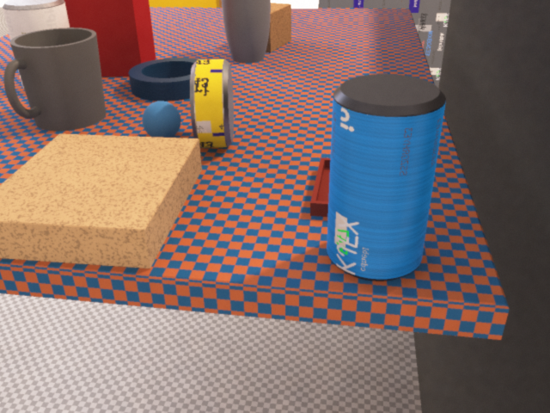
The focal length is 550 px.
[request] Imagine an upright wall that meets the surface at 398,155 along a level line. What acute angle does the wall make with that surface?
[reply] 0 degrees.
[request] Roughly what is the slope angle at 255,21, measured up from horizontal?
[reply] 87 degrees.
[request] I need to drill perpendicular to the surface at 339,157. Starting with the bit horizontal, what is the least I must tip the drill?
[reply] 0 degrees.
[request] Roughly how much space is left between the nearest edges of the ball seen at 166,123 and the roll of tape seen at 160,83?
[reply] 9.5 centimetres.
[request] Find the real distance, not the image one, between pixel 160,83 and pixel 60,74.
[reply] 13.0 centimetres.
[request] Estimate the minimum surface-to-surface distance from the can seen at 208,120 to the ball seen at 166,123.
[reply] 1.9 centimetres.
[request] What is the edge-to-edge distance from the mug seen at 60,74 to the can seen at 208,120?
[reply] 12.2 centimetres.
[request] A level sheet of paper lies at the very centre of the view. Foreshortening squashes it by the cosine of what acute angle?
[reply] 59 degrees.
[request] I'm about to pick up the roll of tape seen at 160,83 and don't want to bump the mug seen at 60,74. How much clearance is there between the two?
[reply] 5.1 centimetres.
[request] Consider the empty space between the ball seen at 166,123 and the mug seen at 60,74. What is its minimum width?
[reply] 7.5 centimetres.
